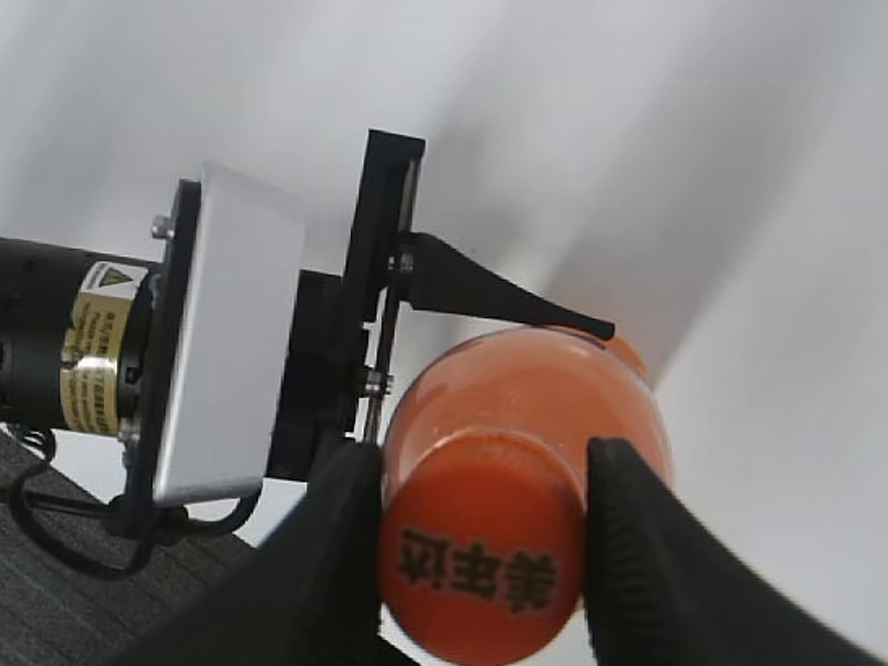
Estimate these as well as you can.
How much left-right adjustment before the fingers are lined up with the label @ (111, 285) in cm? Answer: 10.6 centimeters to the left
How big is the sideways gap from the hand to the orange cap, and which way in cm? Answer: 0.1 centimeters to the left
